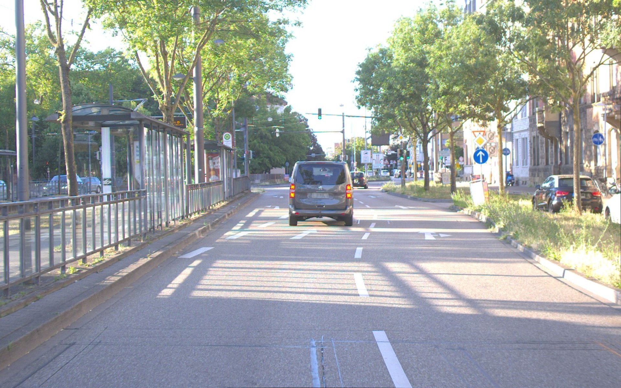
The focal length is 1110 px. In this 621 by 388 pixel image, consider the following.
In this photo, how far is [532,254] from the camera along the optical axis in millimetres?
20086

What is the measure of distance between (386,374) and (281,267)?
904 cm

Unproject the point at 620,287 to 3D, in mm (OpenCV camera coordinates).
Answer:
(3869, 1201, 13761)

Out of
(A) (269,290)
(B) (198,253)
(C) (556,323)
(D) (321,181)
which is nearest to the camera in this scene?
(C) (556,323)

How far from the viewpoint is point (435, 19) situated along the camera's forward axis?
56.2 metres

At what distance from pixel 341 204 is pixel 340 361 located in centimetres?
2197

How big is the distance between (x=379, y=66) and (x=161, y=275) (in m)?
52.1

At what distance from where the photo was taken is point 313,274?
1627 cm

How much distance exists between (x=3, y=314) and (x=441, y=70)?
1408 inches

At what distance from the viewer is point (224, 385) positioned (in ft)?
26.1

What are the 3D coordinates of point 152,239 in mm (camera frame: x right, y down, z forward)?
(-2917, 915, 20759)

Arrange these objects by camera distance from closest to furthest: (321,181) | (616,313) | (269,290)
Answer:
(616,313), (269,290), (321,181)

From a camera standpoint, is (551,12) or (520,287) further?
(551,12)

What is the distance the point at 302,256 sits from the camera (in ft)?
64.1

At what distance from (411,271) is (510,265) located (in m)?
1.93

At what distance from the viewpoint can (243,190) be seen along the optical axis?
55911 mm

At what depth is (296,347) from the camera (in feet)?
31.8

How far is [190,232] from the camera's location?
2439 cm

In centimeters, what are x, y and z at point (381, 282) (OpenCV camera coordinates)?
(101, 127, 1531)

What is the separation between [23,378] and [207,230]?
18.7 metres

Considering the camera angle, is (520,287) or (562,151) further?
(562,151)

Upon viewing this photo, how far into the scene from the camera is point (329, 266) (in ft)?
58.3

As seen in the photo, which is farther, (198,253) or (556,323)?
(198,253)
